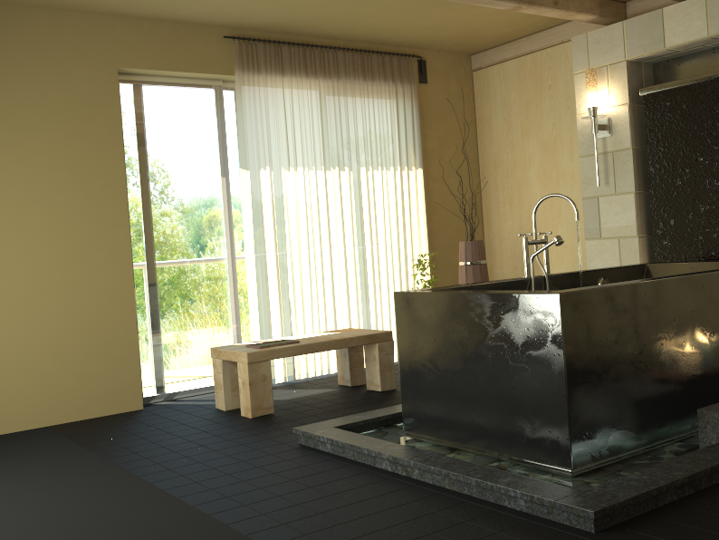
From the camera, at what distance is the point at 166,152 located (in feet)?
18.9

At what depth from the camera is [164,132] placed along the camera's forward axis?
575cm

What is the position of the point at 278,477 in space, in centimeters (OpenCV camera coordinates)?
(-36, 91, 356)

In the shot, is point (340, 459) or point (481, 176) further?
point (481, 176)

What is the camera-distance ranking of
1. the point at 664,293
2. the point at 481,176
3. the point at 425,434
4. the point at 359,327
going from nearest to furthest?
the point at 664,293 < the point at 425,434 < the point at 359,327 < the point at 481,176

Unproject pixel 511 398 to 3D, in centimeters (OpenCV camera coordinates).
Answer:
(64, 54, 342)

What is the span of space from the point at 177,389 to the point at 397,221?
7.39 feet

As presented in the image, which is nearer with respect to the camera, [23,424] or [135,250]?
[23,424]

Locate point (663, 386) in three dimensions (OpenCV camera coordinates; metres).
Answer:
(1.33, 0.51, 3.53)

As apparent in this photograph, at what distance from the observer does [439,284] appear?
276 inches

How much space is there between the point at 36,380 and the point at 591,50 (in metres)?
4.43

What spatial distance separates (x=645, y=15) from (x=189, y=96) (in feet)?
10.7

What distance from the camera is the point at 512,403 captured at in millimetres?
3413

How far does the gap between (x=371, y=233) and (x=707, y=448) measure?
145 inches

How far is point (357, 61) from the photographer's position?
648 cm

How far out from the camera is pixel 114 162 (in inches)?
211

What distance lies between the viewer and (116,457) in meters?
4.15

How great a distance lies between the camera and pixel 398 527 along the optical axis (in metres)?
2.81

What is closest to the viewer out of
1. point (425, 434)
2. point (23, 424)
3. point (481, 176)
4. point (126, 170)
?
point (425, 434)

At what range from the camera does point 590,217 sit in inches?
234

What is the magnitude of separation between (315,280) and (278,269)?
35cm

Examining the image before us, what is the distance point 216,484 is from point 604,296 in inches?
72.4

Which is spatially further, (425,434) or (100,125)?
(100,125)
